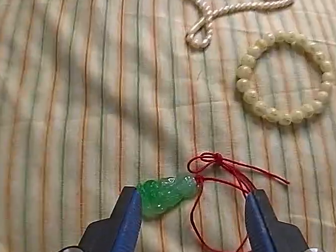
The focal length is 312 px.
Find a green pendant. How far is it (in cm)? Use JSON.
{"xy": [167, 196], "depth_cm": 14.2}
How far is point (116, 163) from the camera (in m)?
0.144
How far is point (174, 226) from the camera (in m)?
0.139
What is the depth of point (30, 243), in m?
0.123
